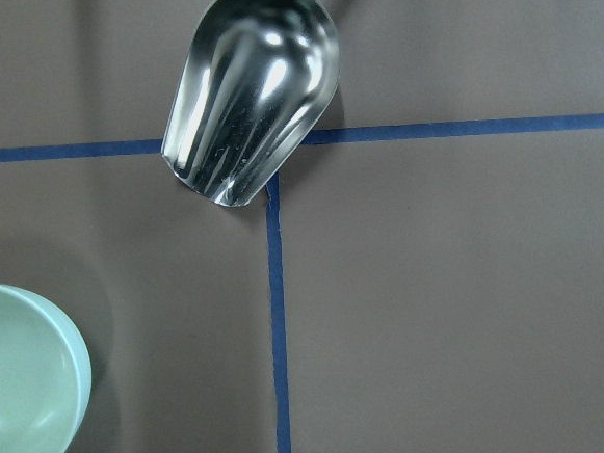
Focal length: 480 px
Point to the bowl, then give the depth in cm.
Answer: 14,376, 35.3cm
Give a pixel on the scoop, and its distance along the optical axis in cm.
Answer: 248,85, 31.7cm
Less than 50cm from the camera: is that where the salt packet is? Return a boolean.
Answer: not in view
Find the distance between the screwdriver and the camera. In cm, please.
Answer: no screwdriver visible
